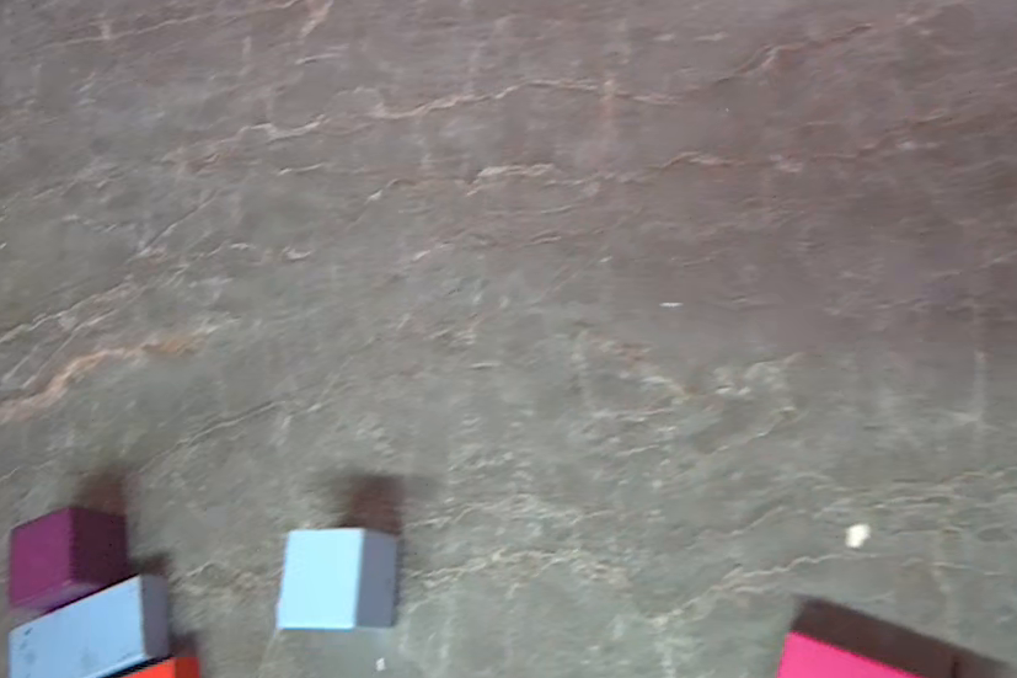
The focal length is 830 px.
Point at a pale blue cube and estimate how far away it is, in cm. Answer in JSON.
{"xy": [338, 587], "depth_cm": 28.0}
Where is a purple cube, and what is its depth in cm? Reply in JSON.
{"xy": [68, 551], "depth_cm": 31.6}
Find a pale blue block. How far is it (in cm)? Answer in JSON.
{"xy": [108, 634], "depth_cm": 31.4}
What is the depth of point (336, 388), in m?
0.341
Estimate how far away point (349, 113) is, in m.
0.392
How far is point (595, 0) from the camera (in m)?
0.375
